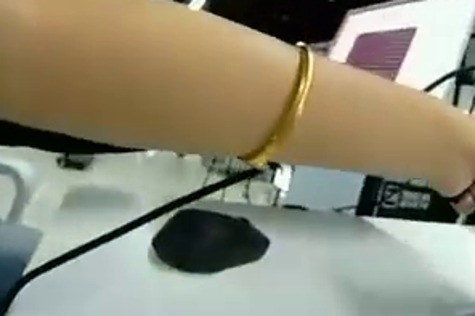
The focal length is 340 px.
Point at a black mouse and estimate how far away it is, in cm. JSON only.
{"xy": [198, 241], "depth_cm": 25.2}
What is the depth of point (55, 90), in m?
0.12
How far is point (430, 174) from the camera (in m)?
0.18
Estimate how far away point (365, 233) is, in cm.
42.9
